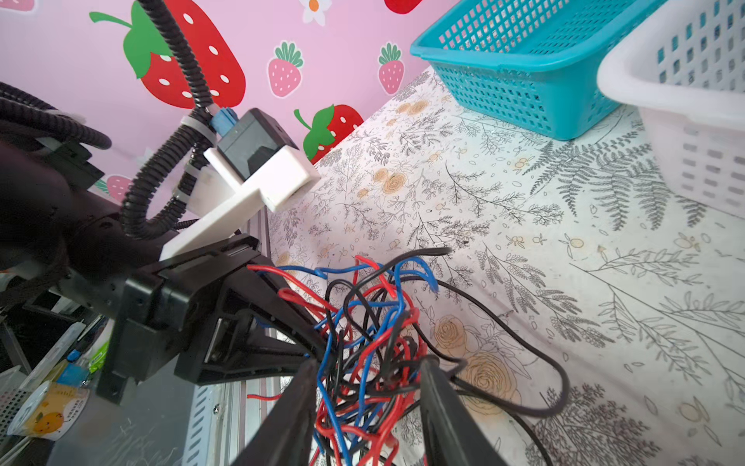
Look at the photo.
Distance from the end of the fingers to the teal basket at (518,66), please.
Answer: 0.238 m
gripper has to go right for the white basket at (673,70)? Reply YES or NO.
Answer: YES
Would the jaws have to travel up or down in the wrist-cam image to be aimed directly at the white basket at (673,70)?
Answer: up
